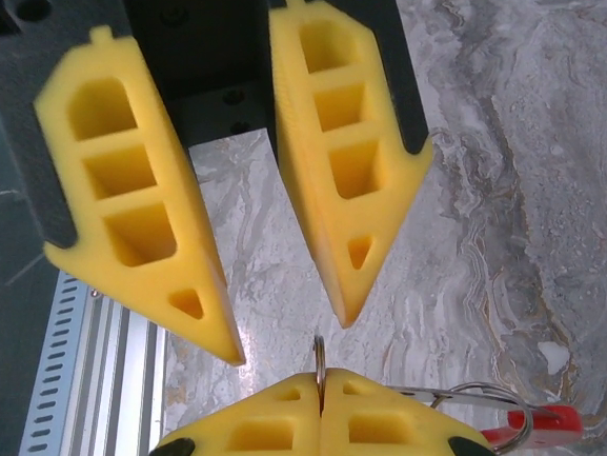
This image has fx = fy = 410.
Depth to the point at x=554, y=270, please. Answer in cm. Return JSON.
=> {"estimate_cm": 29.7}
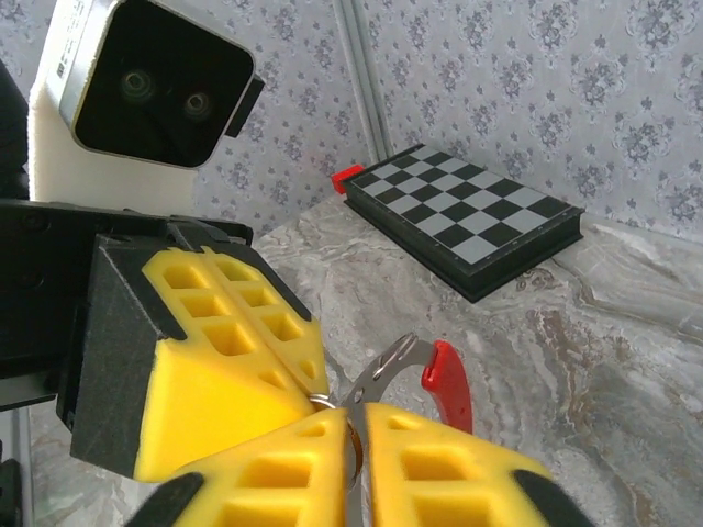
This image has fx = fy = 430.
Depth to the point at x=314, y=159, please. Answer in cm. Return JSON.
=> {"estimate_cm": 83.3}
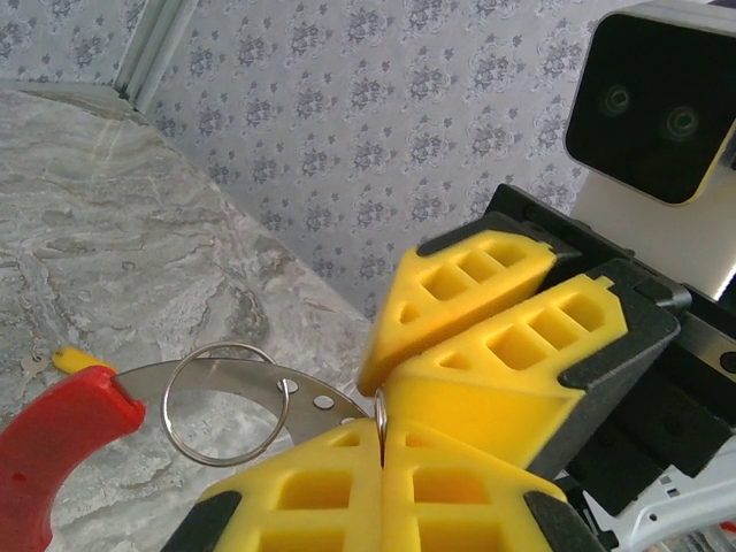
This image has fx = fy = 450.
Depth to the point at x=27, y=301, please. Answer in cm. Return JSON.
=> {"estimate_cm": 35.8}
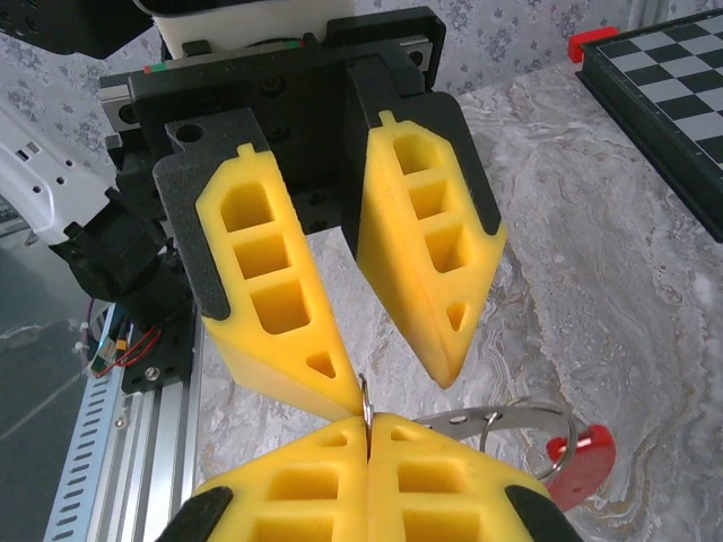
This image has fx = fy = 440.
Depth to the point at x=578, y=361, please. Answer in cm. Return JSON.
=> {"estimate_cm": 34.8}
